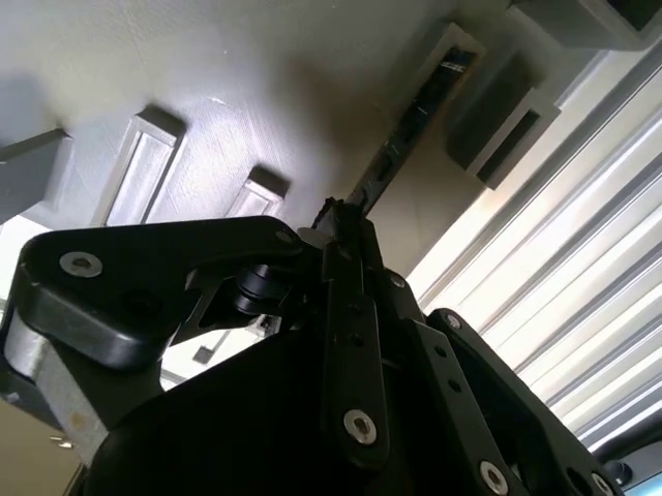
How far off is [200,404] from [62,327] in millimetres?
26

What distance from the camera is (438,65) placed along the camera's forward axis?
0.144 metres

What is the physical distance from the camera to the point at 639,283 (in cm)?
21.4

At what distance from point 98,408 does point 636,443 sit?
13.21 inches

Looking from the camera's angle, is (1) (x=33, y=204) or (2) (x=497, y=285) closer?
(1) (x=33, y=204)

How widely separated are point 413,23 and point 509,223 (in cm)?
10.2

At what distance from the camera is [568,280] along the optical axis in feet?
0.694

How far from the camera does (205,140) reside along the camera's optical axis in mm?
164

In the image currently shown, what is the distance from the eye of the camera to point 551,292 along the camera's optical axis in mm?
215

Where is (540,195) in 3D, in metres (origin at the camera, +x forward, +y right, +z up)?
(0.189, 0.098, 0.024)

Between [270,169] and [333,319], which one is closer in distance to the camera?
[333,319]

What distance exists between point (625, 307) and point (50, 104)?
0.954 feet

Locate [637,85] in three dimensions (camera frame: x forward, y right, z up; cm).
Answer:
(16.6, 12.6, 6.7)

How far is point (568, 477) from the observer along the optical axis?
0.074 metres

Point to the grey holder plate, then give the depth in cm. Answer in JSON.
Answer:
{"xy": [260, 83], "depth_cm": 15.5}

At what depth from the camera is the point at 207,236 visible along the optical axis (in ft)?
0.310

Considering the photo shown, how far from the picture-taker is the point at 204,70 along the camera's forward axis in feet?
0.498

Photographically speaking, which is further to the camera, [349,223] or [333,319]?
[349,223]
